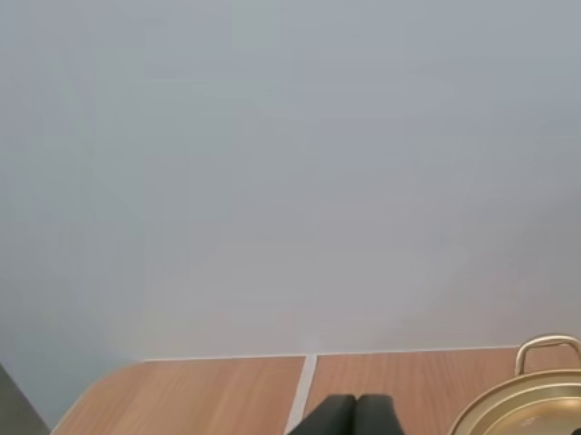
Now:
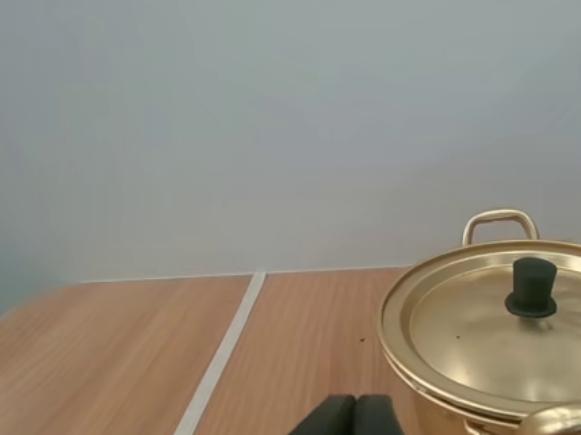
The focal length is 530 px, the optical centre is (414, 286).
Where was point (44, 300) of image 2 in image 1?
[111, 380]
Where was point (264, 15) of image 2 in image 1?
[317, 129]
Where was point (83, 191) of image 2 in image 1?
[145, 282]
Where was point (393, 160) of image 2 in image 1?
[443, 256]
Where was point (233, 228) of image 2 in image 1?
[286, 314]
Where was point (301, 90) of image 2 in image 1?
[353, 195]
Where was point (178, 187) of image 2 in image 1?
[233, 279]
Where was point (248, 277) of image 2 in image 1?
[301, 359]
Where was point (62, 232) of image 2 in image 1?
[126, 316]
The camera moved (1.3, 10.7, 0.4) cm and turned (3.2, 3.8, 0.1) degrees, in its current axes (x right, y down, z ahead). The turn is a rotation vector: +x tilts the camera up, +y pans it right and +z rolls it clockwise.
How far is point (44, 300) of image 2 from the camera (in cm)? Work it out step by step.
In image 1: (111, 380)
Lens distortion: too large to triangulate
Depth by eye ≈ 47.8 cm
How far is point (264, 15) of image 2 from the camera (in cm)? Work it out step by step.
In image 1: (317, 129)
Lens distortion: small
Corrected for the turn = (317, 129) rotated by (-3.2, -3.8, -0.1) degrees = (282, 159)
Disparity in y = 159 - 15 = 144 px
Pixels from centre = 159 - 286 = -127 px
Depth = (focal length × move down - pixels from centre × move ahead) / disparity = (530 × 10.7 - (-127) × 0.4) / 144 = (5671 - (-50.8)) / 144 = 5721.8 / 144 = 39.7 cm
